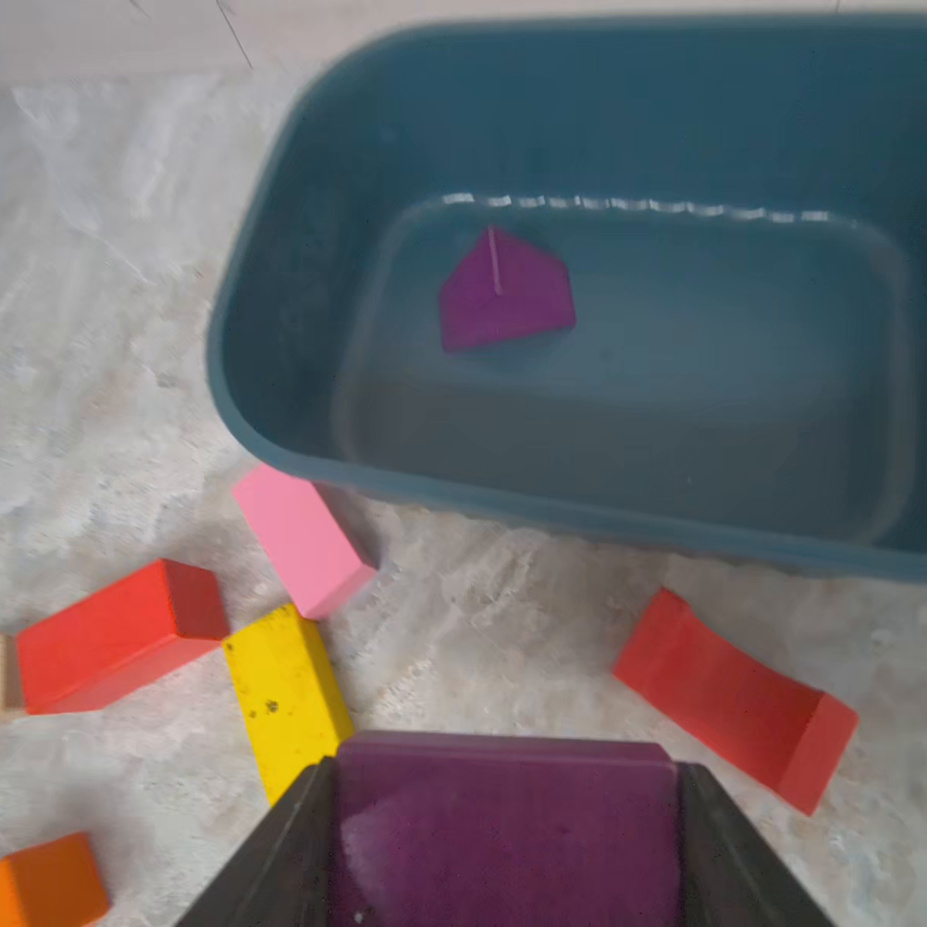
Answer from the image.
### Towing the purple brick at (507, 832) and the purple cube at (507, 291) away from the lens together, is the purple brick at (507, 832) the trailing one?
Yes

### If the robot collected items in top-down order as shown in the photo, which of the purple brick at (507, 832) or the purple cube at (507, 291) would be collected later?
The purple brick

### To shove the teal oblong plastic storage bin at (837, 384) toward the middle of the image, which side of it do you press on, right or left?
Right

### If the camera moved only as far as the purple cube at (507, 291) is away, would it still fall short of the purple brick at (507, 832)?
No

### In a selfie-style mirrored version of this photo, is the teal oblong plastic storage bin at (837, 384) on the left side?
Yes

